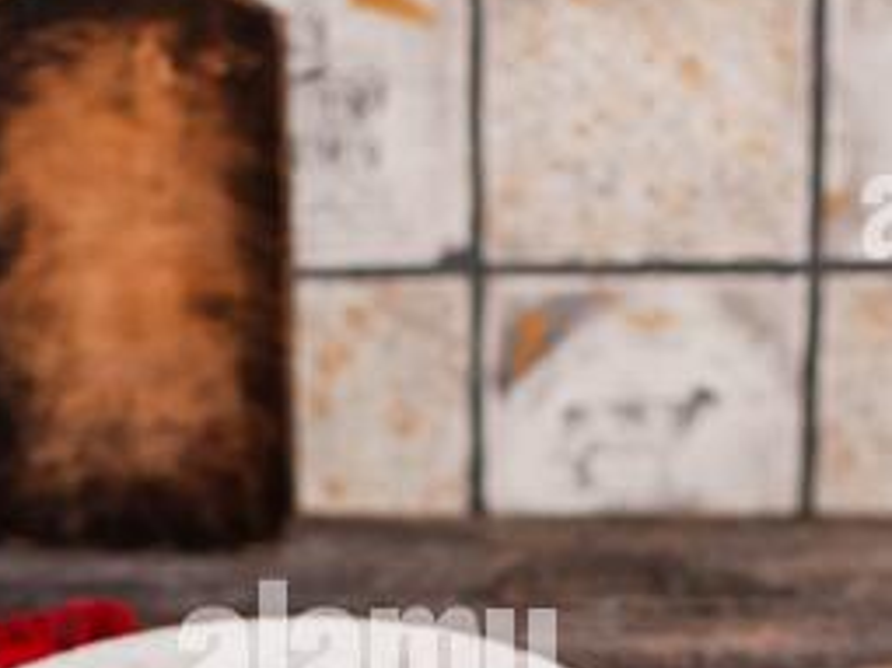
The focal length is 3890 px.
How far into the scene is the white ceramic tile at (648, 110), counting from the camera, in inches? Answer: Roughly 50.4 inches
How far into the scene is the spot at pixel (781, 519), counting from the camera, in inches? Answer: Roughly 52.2 inches
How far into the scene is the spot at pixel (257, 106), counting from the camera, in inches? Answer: Roughly 49.2 inches
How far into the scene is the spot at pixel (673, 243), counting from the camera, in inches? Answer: Roughly 51.0 inches
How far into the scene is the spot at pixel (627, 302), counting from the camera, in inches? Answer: Roughly 51.4 inches
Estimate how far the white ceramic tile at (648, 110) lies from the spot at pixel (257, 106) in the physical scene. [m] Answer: Roughly 0.132 meters
